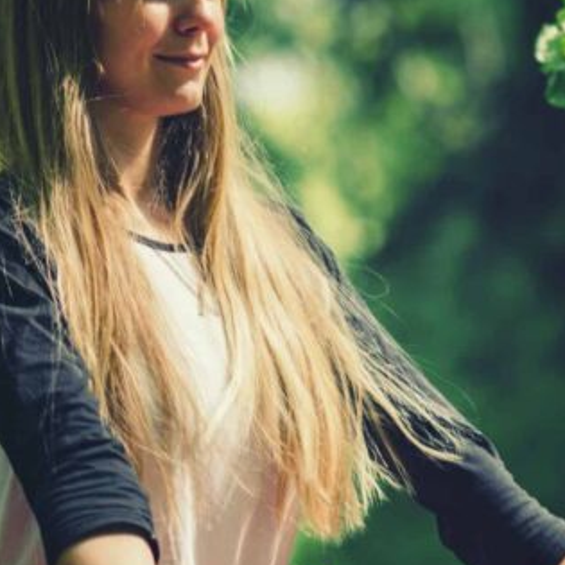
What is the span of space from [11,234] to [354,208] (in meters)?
28.4

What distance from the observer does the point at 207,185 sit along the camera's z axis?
313 centimetres

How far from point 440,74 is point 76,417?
23.8 metres

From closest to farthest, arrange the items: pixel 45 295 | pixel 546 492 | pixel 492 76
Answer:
pixel 45 295, pixel 546 492, pixel 492 76

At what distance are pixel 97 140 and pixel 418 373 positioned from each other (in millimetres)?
658

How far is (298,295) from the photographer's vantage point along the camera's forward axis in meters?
3.15

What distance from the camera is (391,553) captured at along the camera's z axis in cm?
1825

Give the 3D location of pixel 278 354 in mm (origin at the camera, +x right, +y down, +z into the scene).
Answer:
(-5, 104, 2984)

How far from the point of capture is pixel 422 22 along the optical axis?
2239 centimetres

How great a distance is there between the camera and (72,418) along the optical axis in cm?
262

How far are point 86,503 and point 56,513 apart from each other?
39 mm

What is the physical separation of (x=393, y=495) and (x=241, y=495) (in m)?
15.2

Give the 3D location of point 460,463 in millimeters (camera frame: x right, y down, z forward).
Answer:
(276, 282, 3181)

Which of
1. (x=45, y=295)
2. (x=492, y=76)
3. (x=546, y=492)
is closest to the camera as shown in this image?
(x=45, y=295)

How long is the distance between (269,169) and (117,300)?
2.01 feet

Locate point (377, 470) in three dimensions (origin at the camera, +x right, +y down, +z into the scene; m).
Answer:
(0.15, 0.29, 3.20)

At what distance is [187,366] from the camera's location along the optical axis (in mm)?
2905

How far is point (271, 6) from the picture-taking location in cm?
2128

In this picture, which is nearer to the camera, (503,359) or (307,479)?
(307,479)

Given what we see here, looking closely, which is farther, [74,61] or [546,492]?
[546,492]

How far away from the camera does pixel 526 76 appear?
17771 millimetres

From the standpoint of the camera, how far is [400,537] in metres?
18.6

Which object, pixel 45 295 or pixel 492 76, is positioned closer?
pixel 45 295
